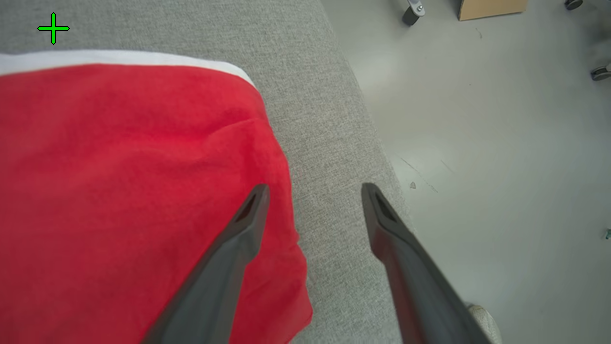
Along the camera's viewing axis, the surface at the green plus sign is 4.8 inches out.
